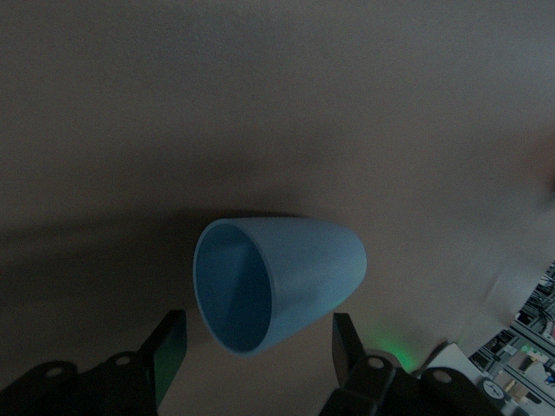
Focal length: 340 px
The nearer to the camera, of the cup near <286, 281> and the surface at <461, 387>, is the surface at <461, 387>.
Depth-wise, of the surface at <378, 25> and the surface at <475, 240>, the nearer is the surface at <378, 25>.
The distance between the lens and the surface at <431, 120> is 29 centimetres.
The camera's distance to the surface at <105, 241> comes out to 17 centimetres.
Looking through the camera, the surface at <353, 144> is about 25 centimetres away.
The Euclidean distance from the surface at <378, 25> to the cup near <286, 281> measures 17 centimetres.
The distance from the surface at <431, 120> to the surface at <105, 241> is 27 centimetres.
